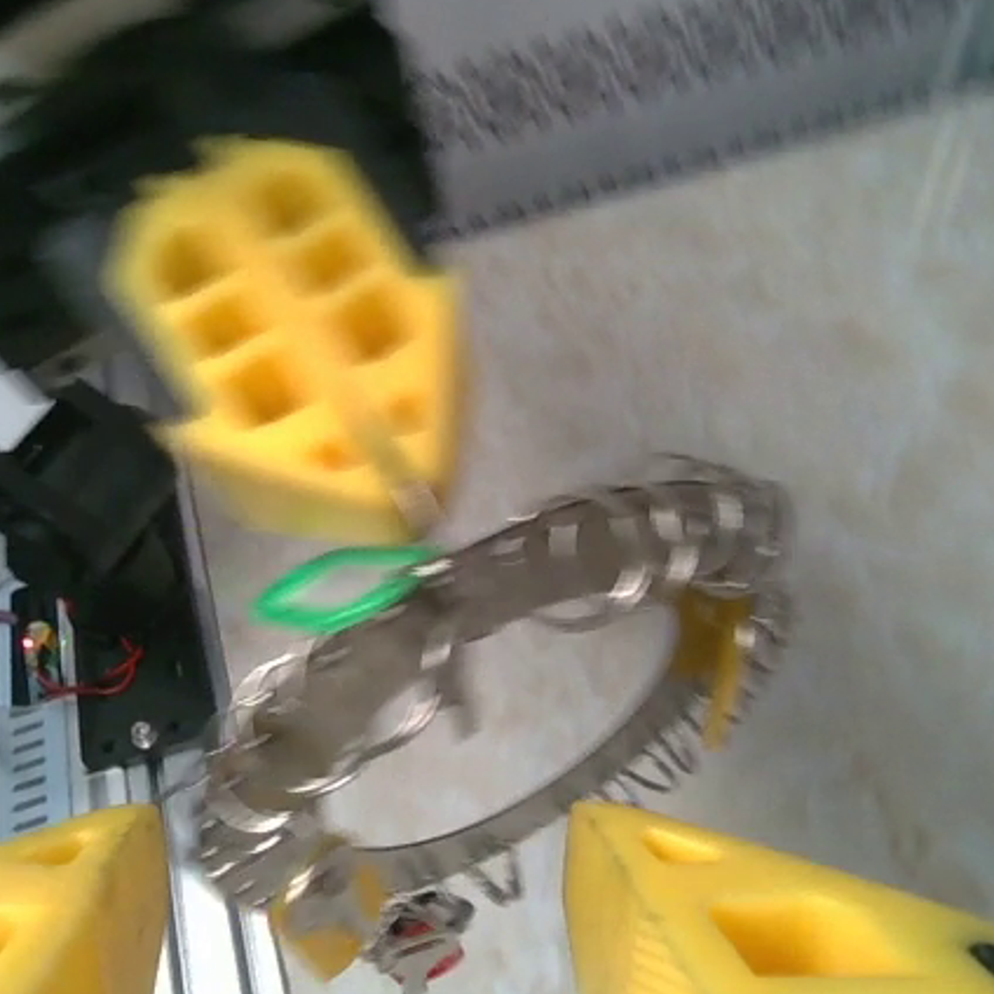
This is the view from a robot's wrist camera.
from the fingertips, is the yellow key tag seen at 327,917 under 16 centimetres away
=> yep
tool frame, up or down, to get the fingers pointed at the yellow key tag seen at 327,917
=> down
